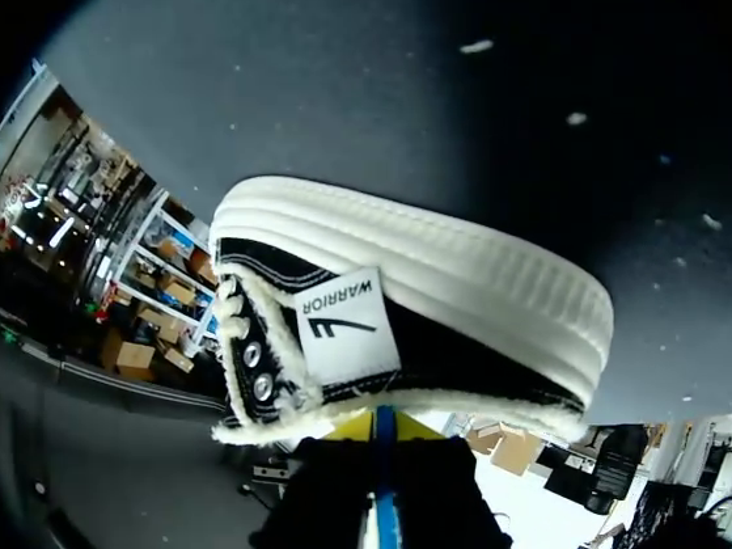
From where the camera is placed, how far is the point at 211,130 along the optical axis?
11.1 cm

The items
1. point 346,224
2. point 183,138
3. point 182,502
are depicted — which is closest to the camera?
point 346,224

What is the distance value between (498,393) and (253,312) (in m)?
0.111

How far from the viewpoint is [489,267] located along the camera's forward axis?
0.078 metres

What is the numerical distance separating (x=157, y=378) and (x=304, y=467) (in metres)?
3.813

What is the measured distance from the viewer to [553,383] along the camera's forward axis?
2.45 inches

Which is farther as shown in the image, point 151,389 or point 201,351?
point 201,351

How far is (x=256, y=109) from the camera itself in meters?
0.084

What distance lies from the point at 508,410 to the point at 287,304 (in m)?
0.093

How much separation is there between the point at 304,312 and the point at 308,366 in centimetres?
2.0

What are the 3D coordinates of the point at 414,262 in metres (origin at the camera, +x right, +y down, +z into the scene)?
(0.016, -0.004, 0.088)

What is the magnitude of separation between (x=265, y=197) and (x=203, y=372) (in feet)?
13.549

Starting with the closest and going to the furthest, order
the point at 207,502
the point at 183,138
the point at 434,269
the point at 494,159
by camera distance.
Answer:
the point at 494,159 < the point at 434,269 < the point at 183,138 < the point at 207,502

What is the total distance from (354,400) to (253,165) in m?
0.123

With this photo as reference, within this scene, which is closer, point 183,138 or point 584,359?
point 584,359

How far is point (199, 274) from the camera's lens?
2.540 meters

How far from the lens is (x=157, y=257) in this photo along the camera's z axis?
1981 millimetres

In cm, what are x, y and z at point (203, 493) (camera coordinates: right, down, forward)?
(-218.1, 270.8, 221.9)

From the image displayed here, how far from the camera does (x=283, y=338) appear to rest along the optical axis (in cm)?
10.6

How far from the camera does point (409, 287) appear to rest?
86 mm

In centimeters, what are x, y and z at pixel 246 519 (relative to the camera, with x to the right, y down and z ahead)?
(-172.1, 325.0, 235.1)

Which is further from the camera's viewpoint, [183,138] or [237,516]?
[237,516]

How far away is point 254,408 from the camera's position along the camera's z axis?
0.097 meters
